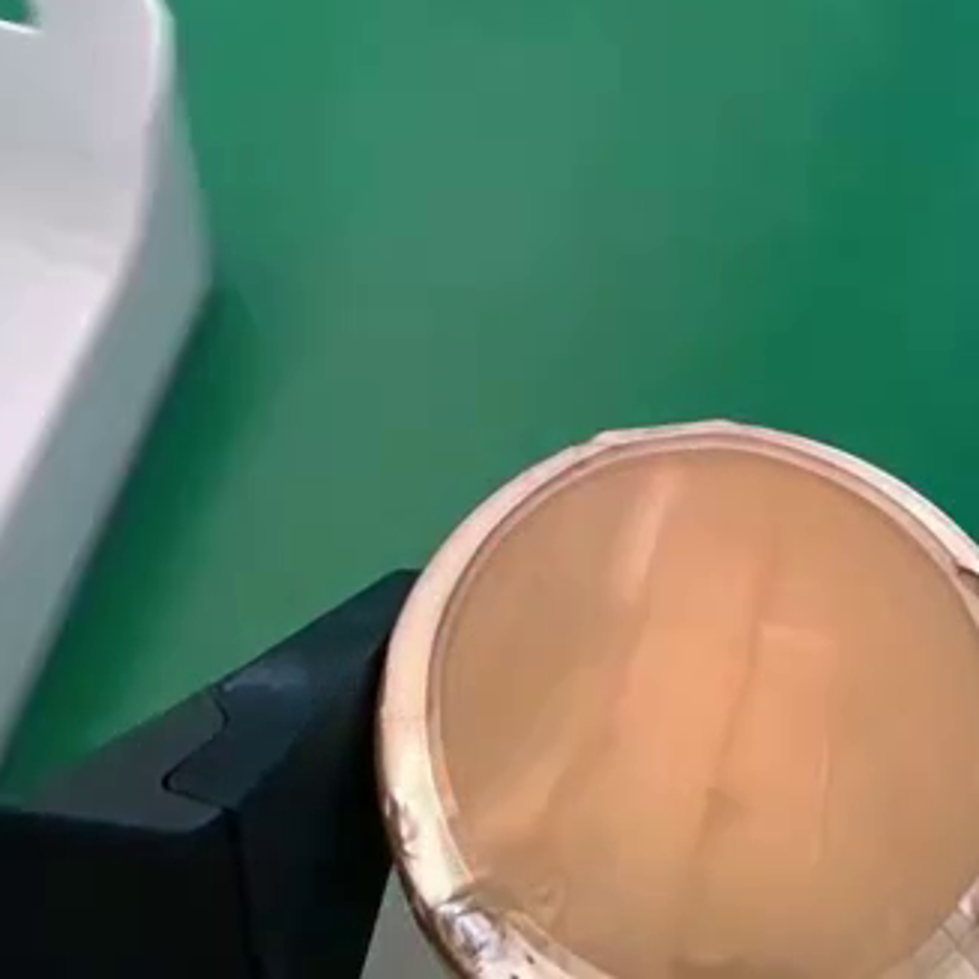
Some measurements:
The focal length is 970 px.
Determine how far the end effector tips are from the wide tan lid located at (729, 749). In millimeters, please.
About 24 mm.
